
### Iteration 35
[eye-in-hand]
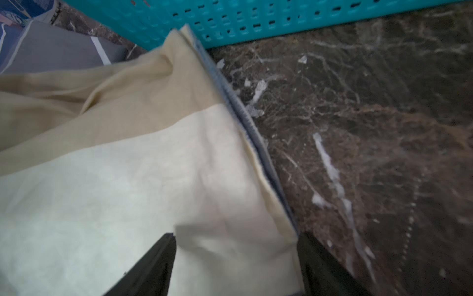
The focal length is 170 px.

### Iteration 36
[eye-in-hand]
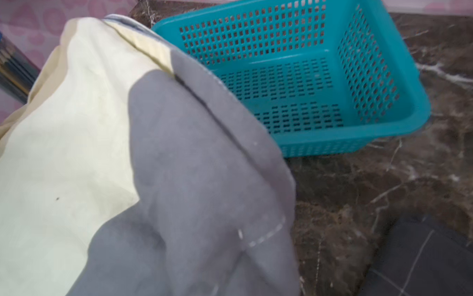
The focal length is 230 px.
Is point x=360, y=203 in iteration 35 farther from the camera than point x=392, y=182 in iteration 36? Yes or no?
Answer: no
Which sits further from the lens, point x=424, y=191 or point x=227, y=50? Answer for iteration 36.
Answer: point x=227, y=50
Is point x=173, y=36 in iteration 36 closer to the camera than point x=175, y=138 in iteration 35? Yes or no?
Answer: no
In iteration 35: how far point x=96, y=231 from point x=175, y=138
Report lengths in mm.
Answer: 71
